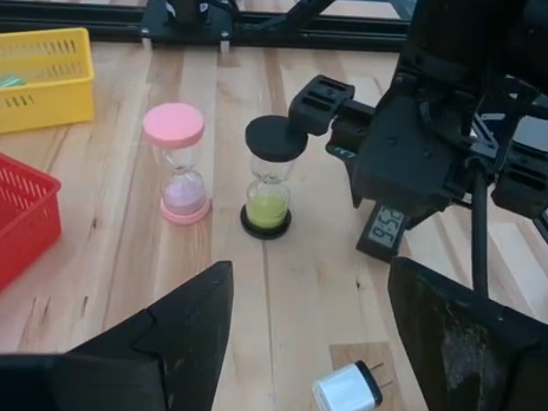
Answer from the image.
> distance from the pink hourglass at (181, 165) to the black-capped hourglass at (269, 176), in millimeters? Number only.
72
> Roughly how much farther back than the surface at (443, 58) is the surface at (19, 245), in millimeters? Number only.
87
> Could you estimate how far the pink hourglass at (181, 165) is from the camera, in millimeters? Number only.
307
> Depth to the surface at (132, 138), please. (Unit: millimeters) Number only.
412
> How much distance separates the camera from the black-capped hourglass at (269, 176), in millimeters? Number only.
295
> Taking depth into account, what's the distance between the surface at (443, 58) and the surface at (76, 288), in millimeters? Number only.
296
> How distant is the surface at (19, 245) from the surface at (144, 304), in millimeters? Number only.
100
